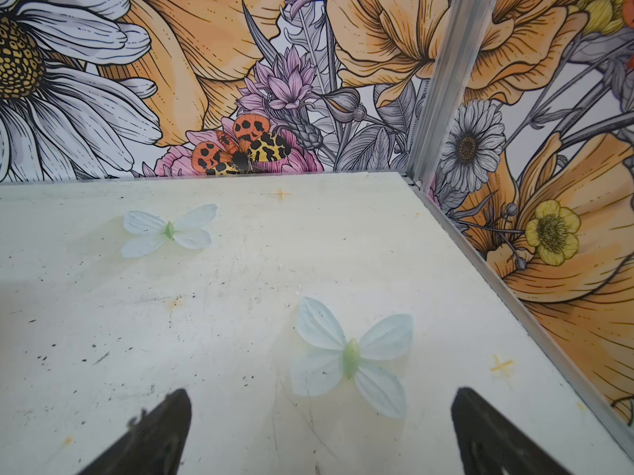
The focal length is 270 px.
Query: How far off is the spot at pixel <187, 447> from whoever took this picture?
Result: 16.3 centimetres
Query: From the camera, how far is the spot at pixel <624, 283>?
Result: 22.5 centimetres
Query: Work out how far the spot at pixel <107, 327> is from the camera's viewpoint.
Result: 21.9 centimetres
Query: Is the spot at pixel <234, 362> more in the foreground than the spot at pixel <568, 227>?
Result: yep
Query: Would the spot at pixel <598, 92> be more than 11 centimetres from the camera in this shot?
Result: yep
